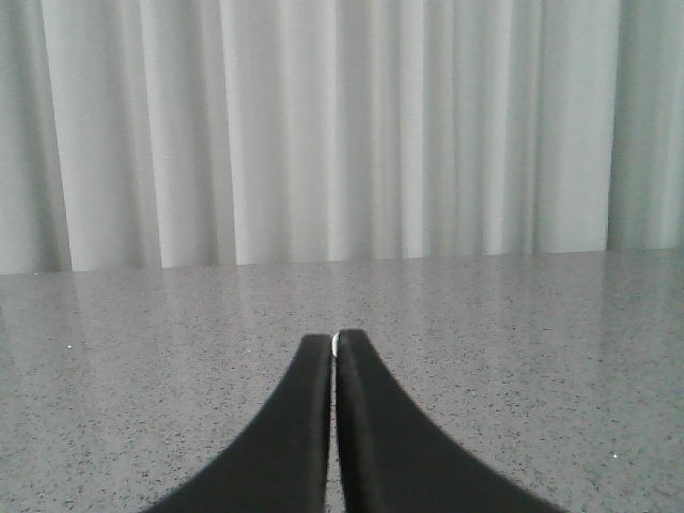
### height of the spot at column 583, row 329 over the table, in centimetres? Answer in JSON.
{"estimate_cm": 0.0}

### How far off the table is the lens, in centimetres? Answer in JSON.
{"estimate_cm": 20.8}

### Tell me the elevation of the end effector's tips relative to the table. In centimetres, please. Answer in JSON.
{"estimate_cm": 15.4}

